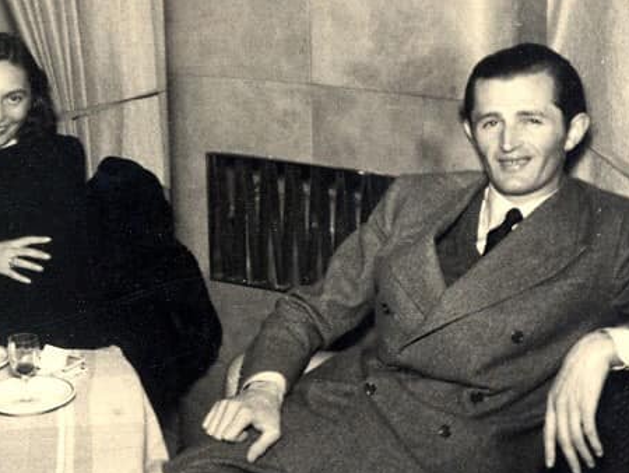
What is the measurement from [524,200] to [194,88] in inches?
62.5

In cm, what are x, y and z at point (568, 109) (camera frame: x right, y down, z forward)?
(56, -28, 235)

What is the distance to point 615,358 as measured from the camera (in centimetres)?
202

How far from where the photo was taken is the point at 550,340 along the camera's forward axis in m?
2.25

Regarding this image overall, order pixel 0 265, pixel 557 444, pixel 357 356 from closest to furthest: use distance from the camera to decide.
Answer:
pixel 557 444
pixel 357 356
pixel 0 265

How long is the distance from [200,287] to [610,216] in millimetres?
1754

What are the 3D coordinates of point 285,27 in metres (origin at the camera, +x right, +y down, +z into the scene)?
(-0.09, -0.66, 3.37)

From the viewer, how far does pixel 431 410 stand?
2.28 m

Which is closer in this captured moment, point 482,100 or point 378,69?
point 482,100

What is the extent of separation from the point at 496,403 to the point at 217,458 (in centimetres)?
60

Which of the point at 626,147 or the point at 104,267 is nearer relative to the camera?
the point at 626,147

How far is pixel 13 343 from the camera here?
7.03 feet

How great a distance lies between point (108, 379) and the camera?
2.26 meters

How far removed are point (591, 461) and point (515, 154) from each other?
677 millimetres

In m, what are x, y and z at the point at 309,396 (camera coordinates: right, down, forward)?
(-0.01, 0.37, 2.45)

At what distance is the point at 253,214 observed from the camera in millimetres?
3598

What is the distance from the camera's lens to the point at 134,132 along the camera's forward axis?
376cm

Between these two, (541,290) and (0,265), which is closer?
(541,290)

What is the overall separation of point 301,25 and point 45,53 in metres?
1.04

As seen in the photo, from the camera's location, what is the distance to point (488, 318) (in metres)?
2.27

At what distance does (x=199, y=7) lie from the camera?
3.56 meters

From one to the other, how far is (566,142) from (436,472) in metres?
0.78

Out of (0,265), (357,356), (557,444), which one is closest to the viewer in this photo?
(557,444)
